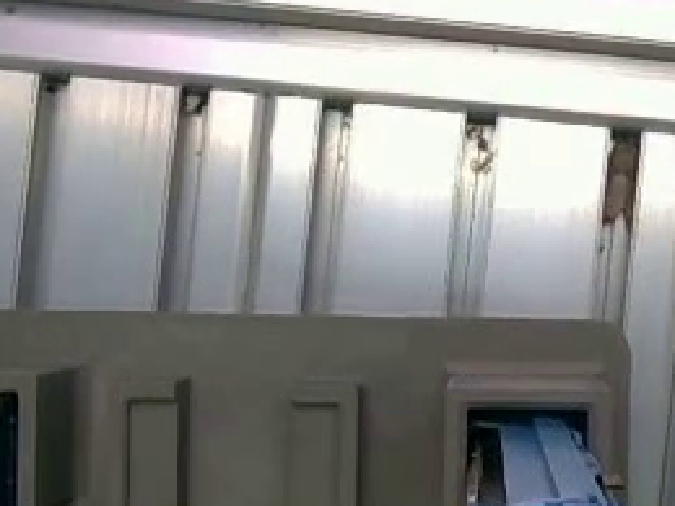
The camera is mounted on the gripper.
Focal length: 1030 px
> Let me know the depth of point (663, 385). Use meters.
0.272m.
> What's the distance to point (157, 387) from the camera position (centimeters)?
27.6cm.
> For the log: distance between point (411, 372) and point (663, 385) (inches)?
2.7in.
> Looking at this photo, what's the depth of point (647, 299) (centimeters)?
27.4cm.
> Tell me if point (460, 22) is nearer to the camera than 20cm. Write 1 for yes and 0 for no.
0
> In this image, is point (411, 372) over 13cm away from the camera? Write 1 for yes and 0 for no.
1
